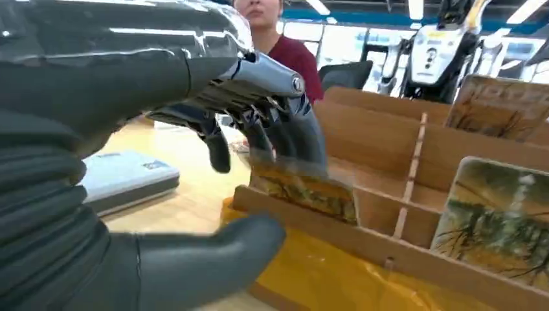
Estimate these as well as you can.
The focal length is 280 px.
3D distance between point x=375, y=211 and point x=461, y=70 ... 153.1 centimeters
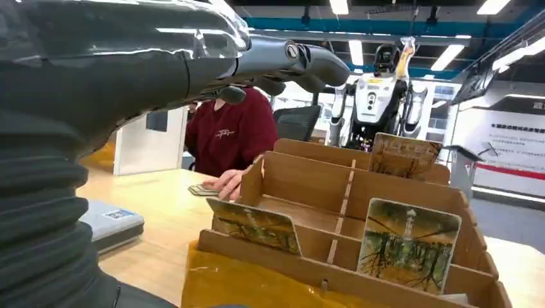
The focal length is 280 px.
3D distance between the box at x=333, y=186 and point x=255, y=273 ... 13.2 centimeters
